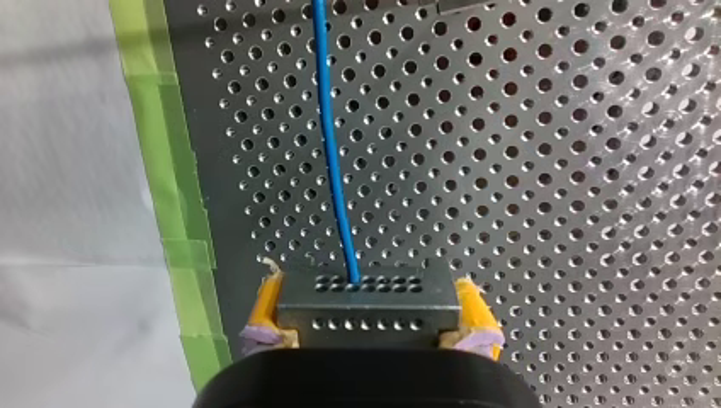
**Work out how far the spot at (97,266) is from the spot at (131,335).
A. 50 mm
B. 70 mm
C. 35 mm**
B. 70 mm

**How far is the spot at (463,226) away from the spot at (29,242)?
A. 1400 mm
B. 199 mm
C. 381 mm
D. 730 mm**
C. 381 mm

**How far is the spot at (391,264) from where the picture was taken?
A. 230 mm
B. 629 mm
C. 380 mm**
C. 380 mm

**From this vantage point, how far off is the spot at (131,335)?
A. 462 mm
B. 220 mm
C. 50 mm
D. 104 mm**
A. 462 mm

